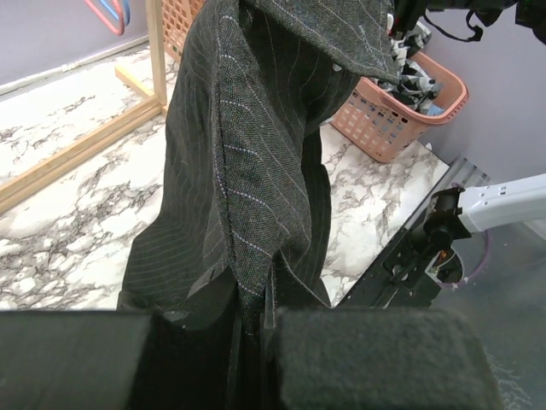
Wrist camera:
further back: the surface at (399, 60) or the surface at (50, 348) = surface at (399, 60)
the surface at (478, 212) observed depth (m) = 0.52
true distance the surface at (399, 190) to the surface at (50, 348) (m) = 0.77
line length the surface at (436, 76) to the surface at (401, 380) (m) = 0.82
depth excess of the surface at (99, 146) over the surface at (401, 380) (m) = 0.58
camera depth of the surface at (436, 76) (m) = 0.72
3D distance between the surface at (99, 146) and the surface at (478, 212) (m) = 0.66
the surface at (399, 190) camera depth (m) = 0.74
